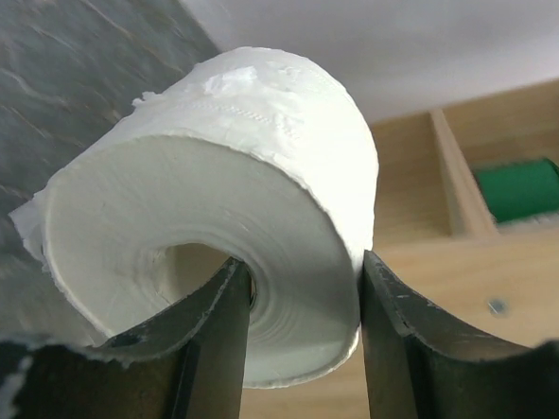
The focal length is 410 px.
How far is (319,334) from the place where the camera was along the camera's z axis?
0.449 ft

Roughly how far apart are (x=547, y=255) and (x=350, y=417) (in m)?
0.16

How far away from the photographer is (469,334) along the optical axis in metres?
0.07

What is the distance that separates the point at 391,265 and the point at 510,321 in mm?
71

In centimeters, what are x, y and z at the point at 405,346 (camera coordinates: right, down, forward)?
(2.3, 2.5, 7.3)

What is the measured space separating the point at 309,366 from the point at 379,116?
53.8 cm

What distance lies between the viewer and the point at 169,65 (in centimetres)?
34.4

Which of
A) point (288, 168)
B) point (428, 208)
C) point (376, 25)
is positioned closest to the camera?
point (288, 168)

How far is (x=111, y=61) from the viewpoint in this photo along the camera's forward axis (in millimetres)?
279

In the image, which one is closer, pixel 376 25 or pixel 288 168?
pixel 288 168

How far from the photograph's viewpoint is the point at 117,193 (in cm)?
11.6

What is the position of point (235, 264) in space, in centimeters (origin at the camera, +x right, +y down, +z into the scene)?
(-1.3, 1.6, 12.3)

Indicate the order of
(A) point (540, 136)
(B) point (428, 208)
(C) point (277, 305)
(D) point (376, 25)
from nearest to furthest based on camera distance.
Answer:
(C) point (277, 305)
(D) point (376, 25)
(A) point (540, 136)
(B) point (428, 208)

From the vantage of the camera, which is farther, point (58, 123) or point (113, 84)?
point (113, 84)

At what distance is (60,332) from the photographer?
0.690 feet

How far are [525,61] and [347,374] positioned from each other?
491 mm

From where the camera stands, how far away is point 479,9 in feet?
1.44

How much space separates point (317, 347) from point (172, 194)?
0.233ft

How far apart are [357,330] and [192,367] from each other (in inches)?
3.29

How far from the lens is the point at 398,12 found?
439mm

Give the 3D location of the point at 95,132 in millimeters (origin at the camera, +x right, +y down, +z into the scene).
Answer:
(-110, -46, 255)

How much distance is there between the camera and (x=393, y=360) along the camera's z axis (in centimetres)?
8.3

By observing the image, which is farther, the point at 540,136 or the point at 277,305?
the point at 540,136
